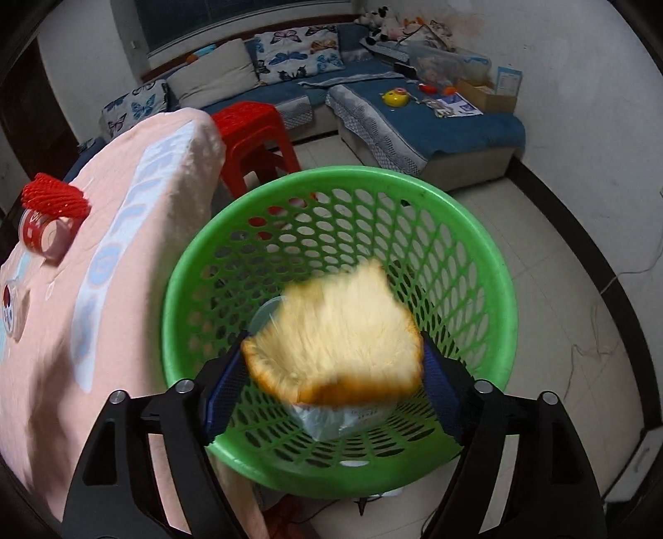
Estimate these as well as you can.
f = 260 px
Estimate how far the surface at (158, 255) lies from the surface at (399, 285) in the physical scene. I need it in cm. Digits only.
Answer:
26.7
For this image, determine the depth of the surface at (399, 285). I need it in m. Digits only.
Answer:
0.311
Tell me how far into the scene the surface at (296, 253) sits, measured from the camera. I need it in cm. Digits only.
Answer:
30.4
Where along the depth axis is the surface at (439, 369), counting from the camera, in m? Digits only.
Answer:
0.083
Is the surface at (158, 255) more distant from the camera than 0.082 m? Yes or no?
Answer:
yes
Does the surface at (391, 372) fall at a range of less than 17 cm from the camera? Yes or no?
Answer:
yes
